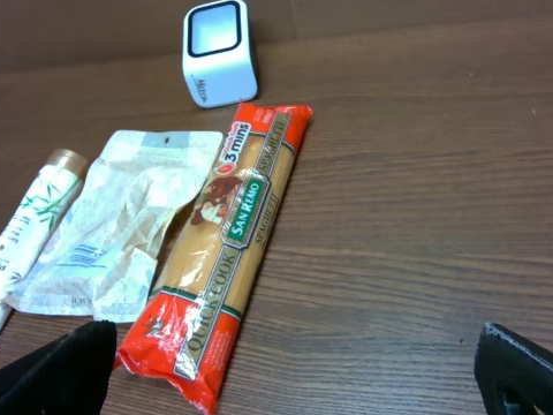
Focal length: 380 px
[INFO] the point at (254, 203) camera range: 13.3 inches
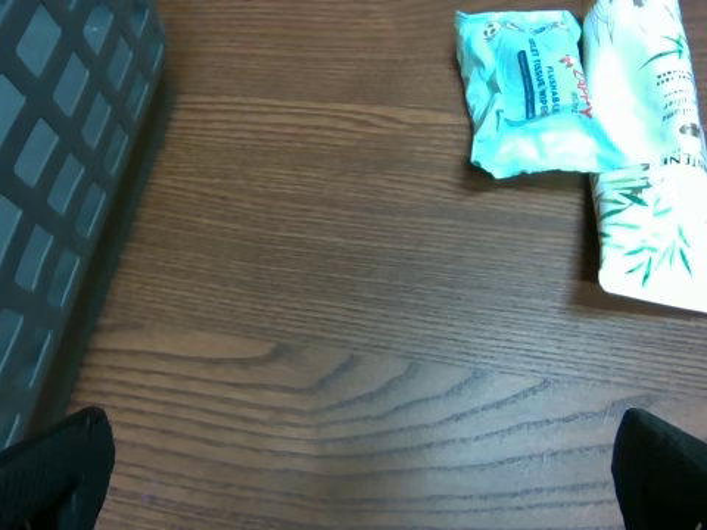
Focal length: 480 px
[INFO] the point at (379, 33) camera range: 13.2 inches
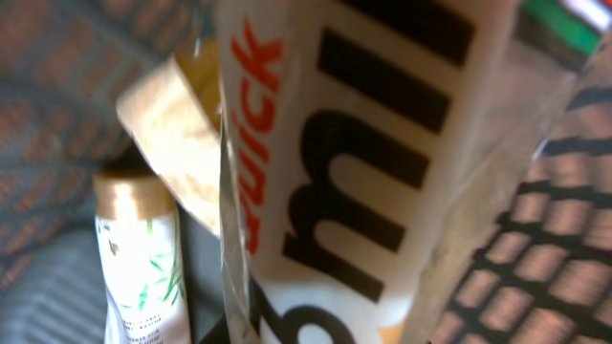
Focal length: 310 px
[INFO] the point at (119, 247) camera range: 7.5 inches
